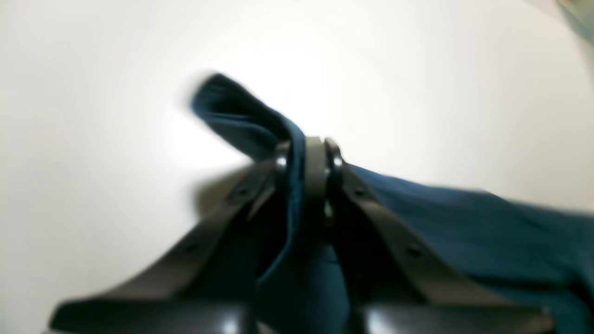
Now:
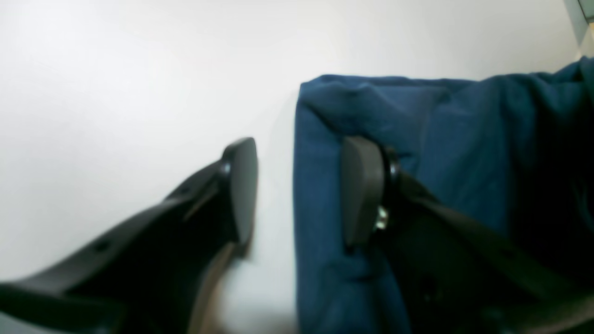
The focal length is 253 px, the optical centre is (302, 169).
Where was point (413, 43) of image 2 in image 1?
[471, 158]
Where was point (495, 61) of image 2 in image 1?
[533, 172]
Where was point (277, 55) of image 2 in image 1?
[396, 160]
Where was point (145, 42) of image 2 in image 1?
[343, 152]
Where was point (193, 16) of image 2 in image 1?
[362, 142]
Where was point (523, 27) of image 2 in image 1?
[557, 151]
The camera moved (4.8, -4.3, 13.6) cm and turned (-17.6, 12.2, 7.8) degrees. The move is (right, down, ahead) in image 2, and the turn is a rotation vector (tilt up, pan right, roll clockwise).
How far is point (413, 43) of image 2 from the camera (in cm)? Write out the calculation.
In image 1: (471, 158)
Lens distortion: small
Without the rotation = (471, 158) rotated by (17.6, -12.2, -7.8) degrees = (403, 63)
Shift in y = 63 - 43 = 20 px
Pixels from centre = 63 - 169 = -106 px
Depth = (focal length × move down - pixels from centre × move ahead) / shift = (253 × (-4.3) - (-106) × 13.6) / 20 = (-1087.9 - (-1441.6)) / 20 = 353.7 / 20 = 17.7 cm
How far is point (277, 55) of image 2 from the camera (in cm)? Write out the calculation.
In image 1: (396, 160)
Lens distortion: small
Without the rotation = (396, 160) rotated by (17.6, -12.2, -7.8) degrees = (335, 72)
Shift in x = 335 - 277 = 58 px
Pixels from centre = 335 - 302 = 33 px
Depth = (focal length × move right - pixels from centre × move ahead) / shift = (253 × 4.8 - 33 × 13.6) / 58 = (1214.4 - 448.8) / 58 = 765.6 / 58 = 13.2 cm
